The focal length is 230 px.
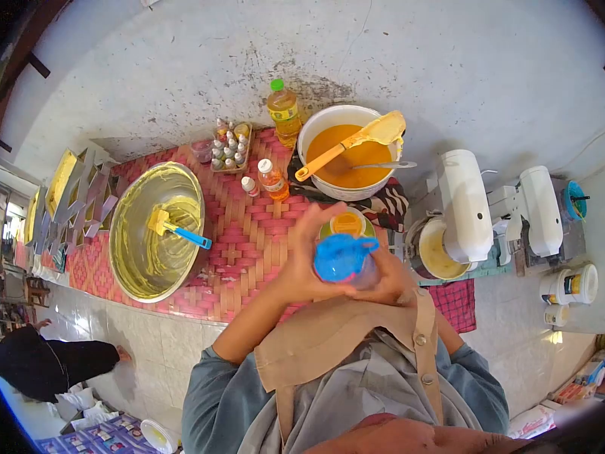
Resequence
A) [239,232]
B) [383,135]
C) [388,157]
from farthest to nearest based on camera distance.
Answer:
1. [239,232]
2. [388,157]
3. [383,135]

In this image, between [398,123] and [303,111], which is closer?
[398,123]

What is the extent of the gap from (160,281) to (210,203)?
0.302 metres

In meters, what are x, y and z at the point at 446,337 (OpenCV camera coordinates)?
(0.250, 0.195, 0.314)

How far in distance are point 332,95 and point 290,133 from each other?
0.536ft

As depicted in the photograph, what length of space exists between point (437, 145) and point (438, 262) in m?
0.521

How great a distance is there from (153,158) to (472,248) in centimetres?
124.2

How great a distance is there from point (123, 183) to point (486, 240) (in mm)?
1361

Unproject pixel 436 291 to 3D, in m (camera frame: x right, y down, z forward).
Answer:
(0.778, 0.381, 1.154)

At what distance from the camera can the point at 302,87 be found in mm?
542

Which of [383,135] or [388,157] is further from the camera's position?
[388,157]

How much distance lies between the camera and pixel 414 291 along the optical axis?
26.6 centimetres

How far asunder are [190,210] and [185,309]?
308 millimetres

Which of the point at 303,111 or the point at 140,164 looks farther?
the point at 140,164

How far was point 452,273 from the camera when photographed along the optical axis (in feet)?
2.603

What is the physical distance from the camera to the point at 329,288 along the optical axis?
10.95 inches

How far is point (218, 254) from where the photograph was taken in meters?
0.633

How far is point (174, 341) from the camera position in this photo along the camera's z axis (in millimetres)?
1339

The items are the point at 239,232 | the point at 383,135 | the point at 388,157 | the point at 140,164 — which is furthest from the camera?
the point at 140,164

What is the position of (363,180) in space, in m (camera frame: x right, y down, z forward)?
(0.163, -0.125, 0.598)

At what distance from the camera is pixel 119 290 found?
66.1cm

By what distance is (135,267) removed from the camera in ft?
1.981

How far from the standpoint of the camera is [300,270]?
28.7 cm
